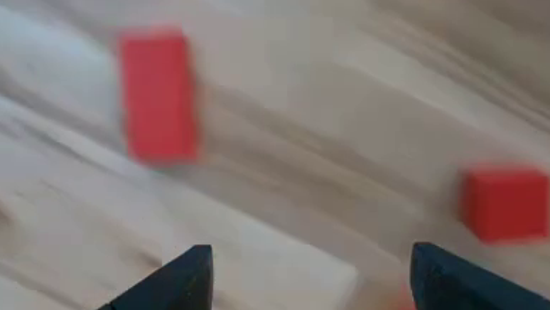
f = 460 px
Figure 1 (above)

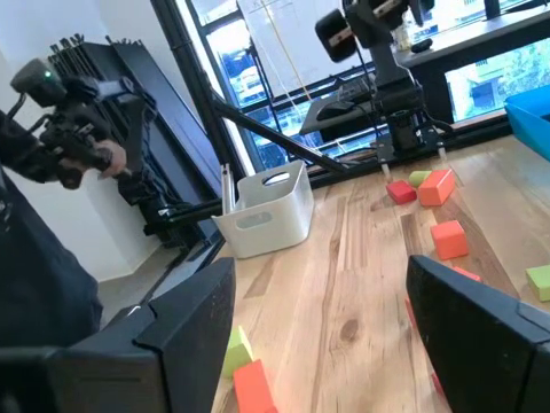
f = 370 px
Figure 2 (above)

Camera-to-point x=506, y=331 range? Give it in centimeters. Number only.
6.3
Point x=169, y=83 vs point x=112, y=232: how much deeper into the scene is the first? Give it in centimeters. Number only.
52.9
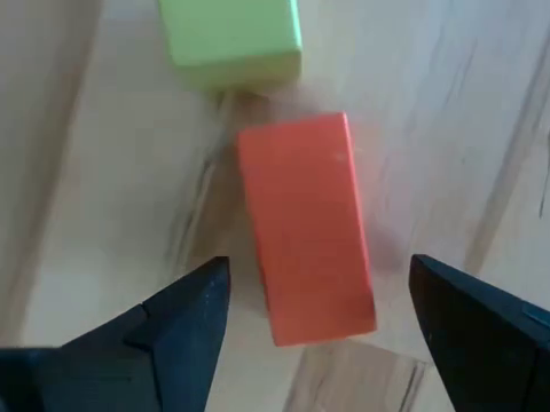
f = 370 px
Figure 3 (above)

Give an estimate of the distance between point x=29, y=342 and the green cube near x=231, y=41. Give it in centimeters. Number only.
11.4
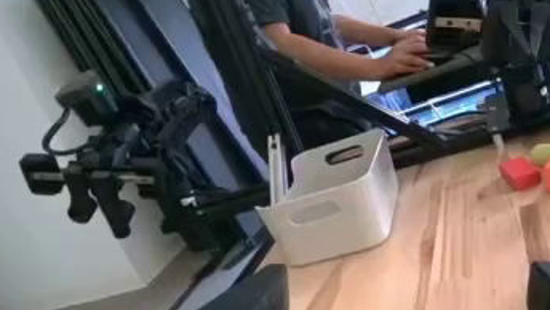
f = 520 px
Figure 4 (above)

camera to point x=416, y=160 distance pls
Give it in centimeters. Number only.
75.4
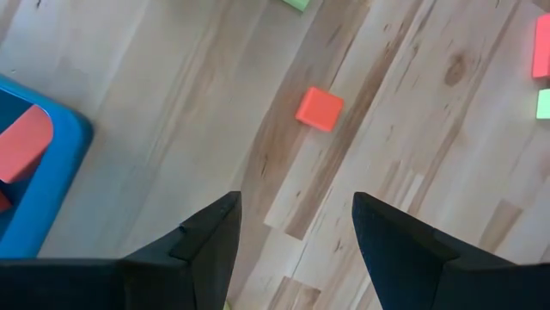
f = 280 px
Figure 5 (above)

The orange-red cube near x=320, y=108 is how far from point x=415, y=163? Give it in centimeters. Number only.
12.6
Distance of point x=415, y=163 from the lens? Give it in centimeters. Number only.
28.7
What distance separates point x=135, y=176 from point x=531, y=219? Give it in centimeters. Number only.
42.3
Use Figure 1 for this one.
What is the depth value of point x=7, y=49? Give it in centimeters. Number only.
24.5
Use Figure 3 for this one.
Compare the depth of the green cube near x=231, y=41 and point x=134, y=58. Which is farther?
point x=134, y=58
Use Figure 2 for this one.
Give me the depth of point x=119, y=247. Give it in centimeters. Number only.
278.8
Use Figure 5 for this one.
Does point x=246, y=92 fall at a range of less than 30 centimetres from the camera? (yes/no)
yes
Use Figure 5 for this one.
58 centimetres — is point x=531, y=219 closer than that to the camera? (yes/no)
yes
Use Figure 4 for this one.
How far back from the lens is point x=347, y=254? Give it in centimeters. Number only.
56.7
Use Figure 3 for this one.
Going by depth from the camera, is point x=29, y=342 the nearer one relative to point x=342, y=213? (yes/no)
no
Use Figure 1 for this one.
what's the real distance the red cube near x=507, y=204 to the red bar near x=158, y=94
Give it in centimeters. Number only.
16.4
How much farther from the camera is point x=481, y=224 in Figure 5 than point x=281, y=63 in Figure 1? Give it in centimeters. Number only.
7.4
